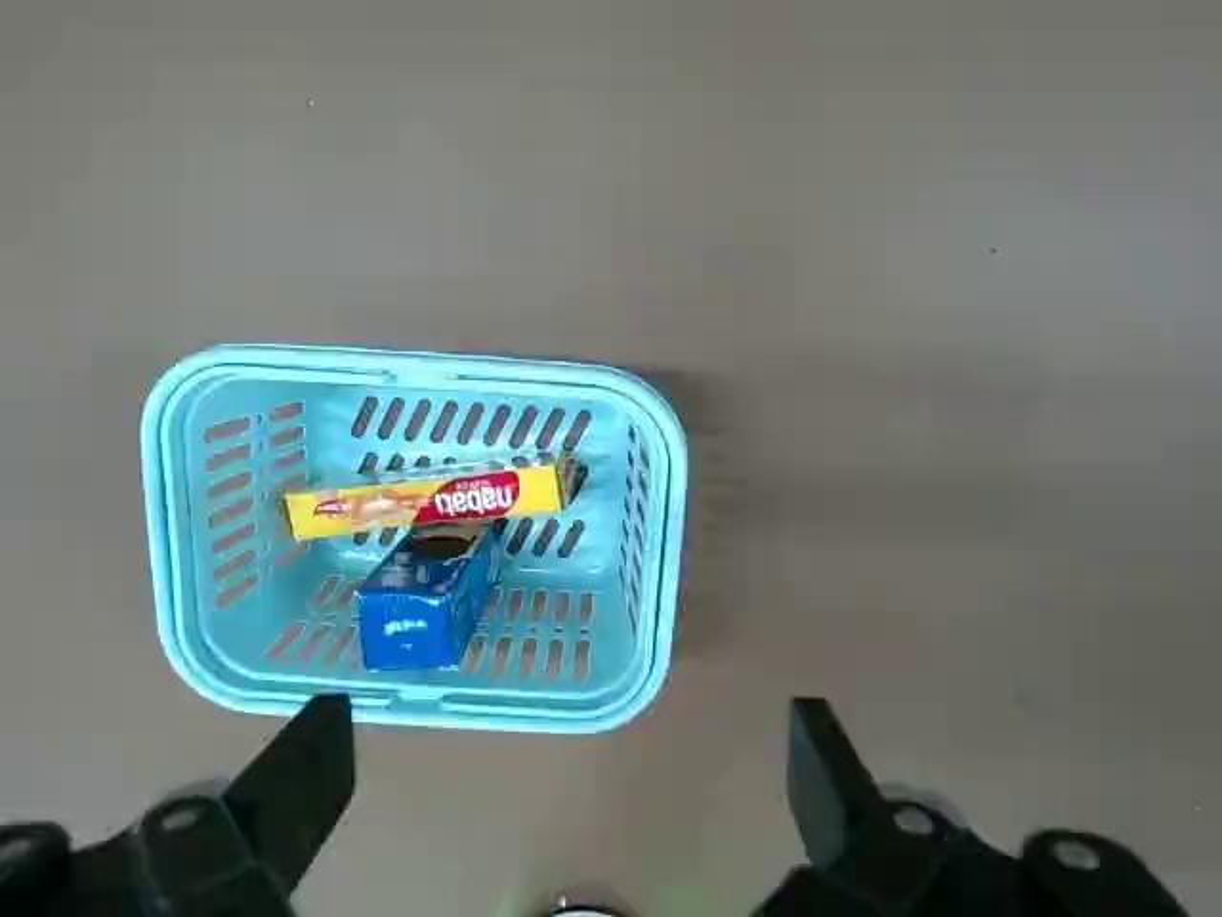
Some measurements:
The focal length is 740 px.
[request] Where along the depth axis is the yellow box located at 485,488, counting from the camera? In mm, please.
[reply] I'd say 522 millimeters.
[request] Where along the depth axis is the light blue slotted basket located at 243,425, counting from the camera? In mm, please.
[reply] I'd say 505 millimeters.
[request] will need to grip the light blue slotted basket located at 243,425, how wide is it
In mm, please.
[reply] roughly 320 millimeters
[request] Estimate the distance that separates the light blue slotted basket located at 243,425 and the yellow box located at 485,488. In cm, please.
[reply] Roughly 17.0 centimeters in a straight line.
